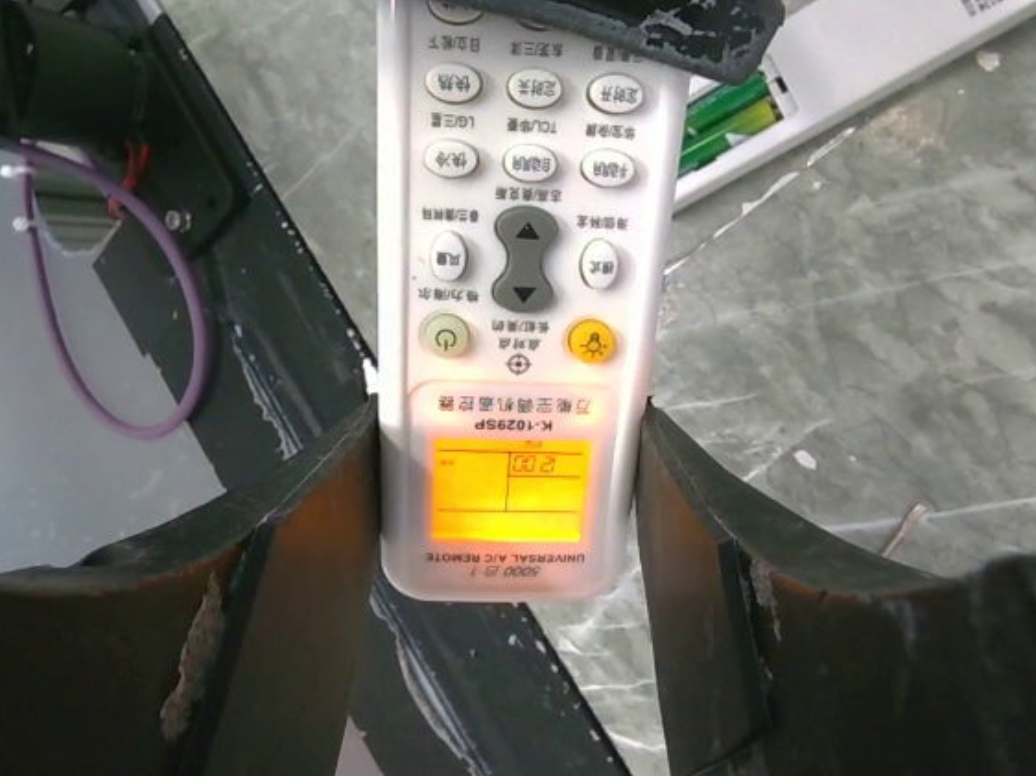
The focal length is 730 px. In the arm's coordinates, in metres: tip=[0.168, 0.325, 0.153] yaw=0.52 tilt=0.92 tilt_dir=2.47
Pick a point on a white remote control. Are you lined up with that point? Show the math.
White remote control: pixel (531, 139)
Going straight down, the gripper lands at: (509, 423)
Offset right in the image ≈ 0.018 m
Offset up in the image ≈ 0.051 m
Image right, in the arm's axes = (cos(yaw), sin(yaw)) = (cos(0.52), sin(0.52)) = (0.868, 0.497)
Image up, in the arm's axes = (-sin(yaw), cos(yaw)) = (-0.497, 0.868)
Move = offset right × image right + offset up × image up = 0.018 × (0.868, 0.497) + 0.051 × (-0.497, 0.868) = (-0.010, 0.053) m
New position = tip + move = (0.168, 0.325) + (-0.010, 0.053) = (0.158, 0.378) m
Length of the move = √((-0.010)² + 0.053²) = 0.054 m
Lined up (within 0.02 m)? 0.054 ≥ 0.02, so no
